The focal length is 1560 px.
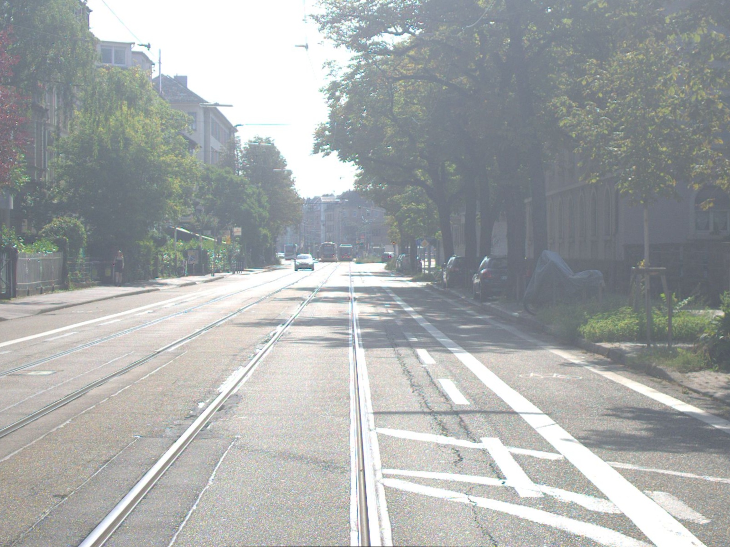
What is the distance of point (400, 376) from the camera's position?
19.8 meters

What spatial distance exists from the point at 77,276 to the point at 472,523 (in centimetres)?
5310

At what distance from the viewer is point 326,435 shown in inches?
519

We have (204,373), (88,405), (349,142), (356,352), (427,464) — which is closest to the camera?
(427,464)

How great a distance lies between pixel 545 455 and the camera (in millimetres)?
11988

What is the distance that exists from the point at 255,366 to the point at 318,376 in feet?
6.67

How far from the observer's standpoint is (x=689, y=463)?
461 inches

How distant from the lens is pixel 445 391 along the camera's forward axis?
17543mm

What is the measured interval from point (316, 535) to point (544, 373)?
12509 mm

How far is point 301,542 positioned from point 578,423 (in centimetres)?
653

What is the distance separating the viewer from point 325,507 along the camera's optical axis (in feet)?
31.1

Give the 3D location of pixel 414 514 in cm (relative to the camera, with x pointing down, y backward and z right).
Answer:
(143, -932, 29)

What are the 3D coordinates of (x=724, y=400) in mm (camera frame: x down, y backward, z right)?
(1397, -17324, 3971)

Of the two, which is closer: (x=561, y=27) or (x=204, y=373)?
(x=204, y=373)

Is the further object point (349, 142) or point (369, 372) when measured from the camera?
point (349, 142)

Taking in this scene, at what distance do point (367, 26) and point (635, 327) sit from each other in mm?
20139

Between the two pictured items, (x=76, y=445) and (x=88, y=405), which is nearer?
(x=76, y=445)

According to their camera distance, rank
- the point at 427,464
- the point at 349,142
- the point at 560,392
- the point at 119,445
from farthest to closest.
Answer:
1. the point at 349,142
2. the point at 560,392
3. the point at 119,445
4. the point at 427,464

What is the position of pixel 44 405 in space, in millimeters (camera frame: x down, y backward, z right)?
(1331, -15757, -3231)

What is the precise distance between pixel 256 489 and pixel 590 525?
242cm

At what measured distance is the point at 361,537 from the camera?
8380 millimetres

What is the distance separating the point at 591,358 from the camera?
24021 mm

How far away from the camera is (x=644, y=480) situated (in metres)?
10.8
